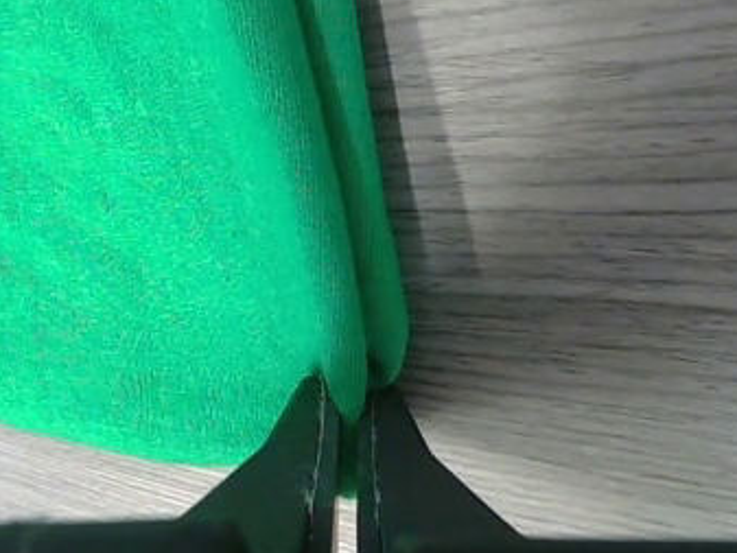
The spot at <475, 143> lies at roughly 12 cm from the camera.
Measured point to point, the spot at <574, 486> and the spot at <475, 143> are 6 cm apart.
The spot at <300, 506> lies at a distance from the spot at <213, 136> of about 7 cm.
Of the spot at <482, 90> and the spot at <574, 486>, the one nearer the lens is the spot at <482, 90>.
